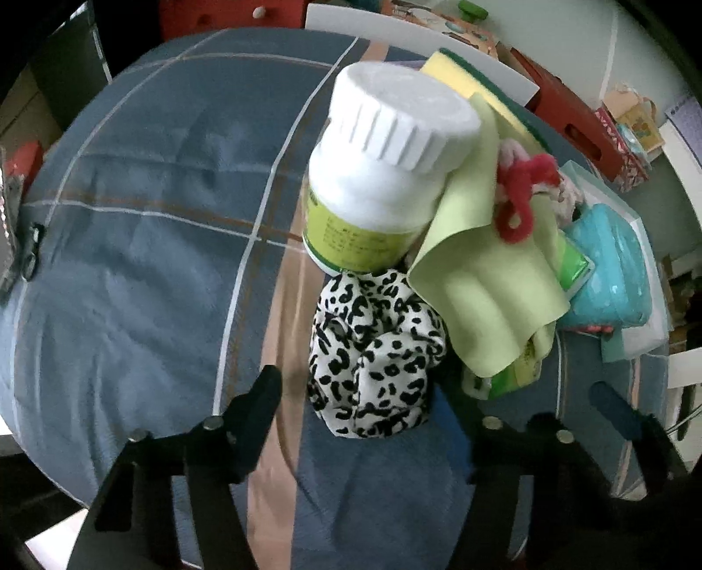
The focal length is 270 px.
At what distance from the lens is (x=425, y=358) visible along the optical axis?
0.326ft

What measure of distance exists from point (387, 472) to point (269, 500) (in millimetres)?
65

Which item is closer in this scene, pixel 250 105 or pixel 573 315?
pixel 573 315

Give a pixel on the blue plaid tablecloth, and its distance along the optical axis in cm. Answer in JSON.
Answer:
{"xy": [132, 246], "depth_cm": 12.4}

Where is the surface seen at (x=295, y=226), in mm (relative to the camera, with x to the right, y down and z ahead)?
(-31, -43, 149)

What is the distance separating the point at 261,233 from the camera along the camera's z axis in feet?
0.470

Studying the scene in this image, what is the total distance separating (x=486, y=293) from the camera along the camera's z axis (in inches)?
4.50

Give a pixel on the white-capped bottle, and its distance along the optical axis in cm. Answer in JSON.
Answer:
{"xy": [387, 176], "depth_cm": 7.8}

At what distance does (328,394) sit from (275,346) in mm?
42

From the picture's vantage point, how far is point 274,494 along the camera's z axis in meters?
0.110

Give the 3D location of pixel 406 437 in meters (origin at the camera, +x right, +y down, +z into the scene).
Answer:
(0.030, 0.073, 0.130)

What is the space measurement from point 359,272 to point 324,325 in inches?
1.28

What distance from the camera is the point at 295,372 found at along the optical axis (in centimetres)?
12.9

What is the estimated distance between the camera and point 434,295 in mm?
111

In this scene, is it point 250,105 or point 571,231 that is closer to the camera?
point 571,231

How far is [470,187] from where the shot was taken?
82mm

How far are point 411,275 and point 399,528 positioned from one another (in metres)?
0.142

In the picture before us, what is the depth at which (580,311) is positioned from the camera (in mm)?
127

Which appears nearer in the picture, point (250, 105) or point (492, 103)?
point (492, 103)
